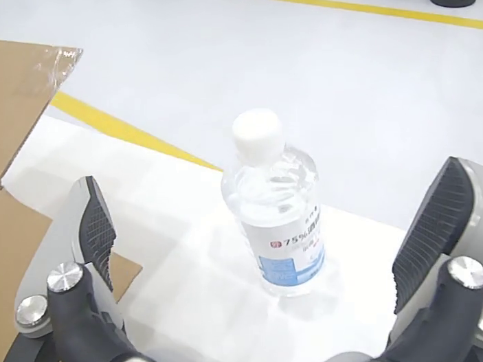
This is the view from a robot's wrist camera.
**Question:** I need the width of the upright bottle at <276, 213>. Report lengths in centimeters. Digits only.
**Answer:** 5.9

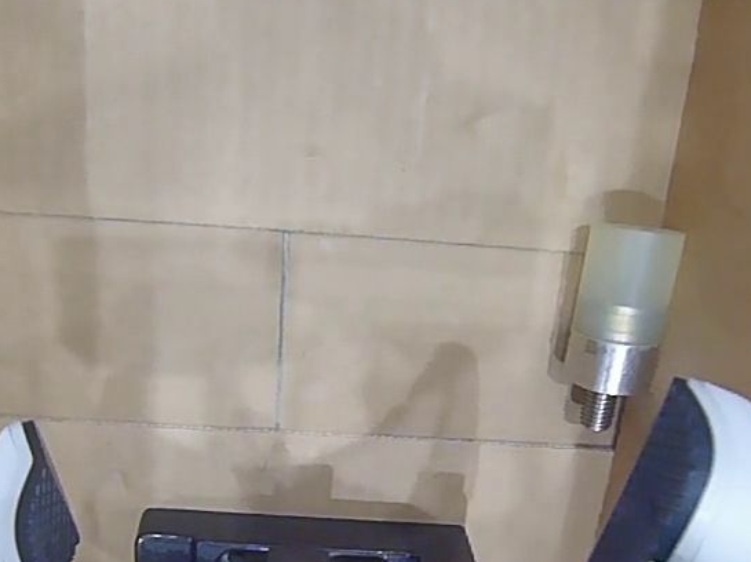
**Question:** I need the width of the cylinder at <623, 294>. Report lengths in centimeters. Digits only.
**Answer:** 2.4

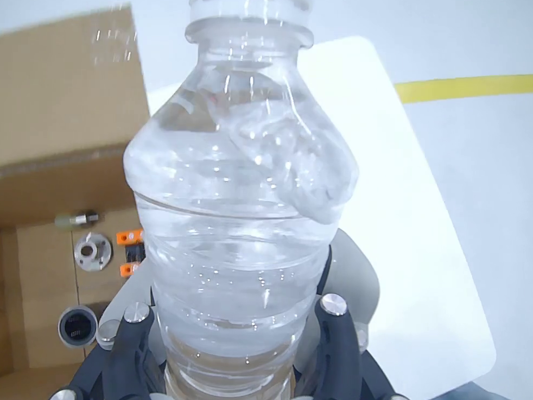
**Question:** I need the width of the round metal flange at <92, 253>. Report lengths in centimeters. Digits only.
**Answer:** 5.5

